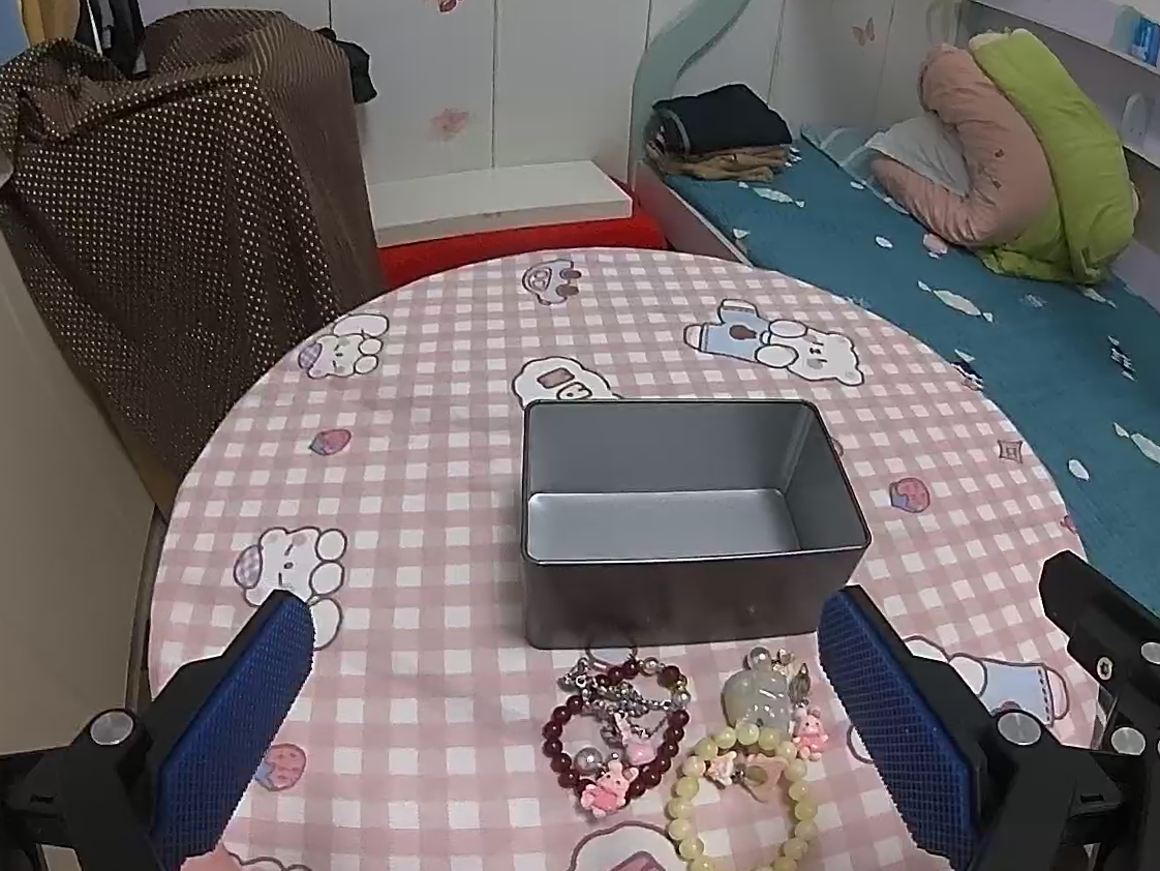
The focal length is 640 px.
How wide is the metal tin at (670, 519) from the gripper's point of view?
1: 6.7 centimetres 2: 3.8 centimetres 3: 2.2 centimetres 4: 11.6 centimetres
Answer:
4: 11.6 centimetres
